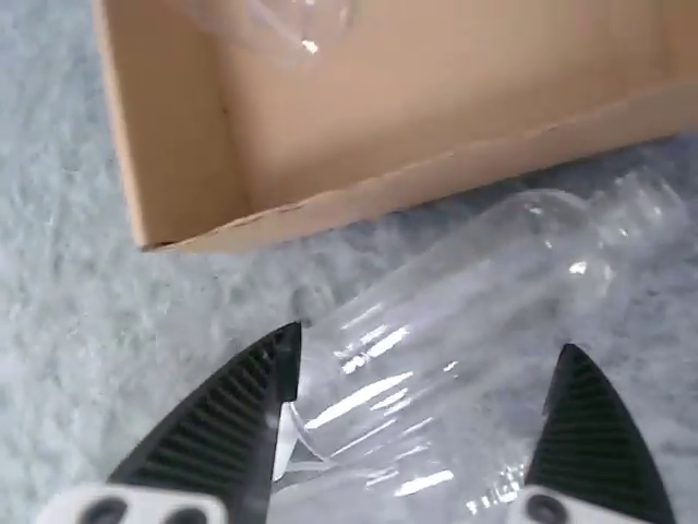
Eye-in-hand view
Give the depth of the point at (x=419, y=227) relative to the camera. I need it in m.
The camera is 0.168 meters from the point at (x=419, y=227).

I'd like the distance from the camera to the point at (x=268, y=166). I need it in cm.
20.7 centimeters, roughly.

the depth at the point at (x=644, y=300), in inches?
Depth: 5.6 inches.

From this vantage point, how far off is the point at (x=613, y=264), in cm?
Estimated at 14.4 centimeters.

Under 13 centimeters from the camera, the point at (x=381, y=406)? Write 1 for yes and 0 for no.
0

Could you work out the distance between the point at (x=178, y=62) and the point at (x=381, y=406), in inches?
Around 5.8 inches, point to point.

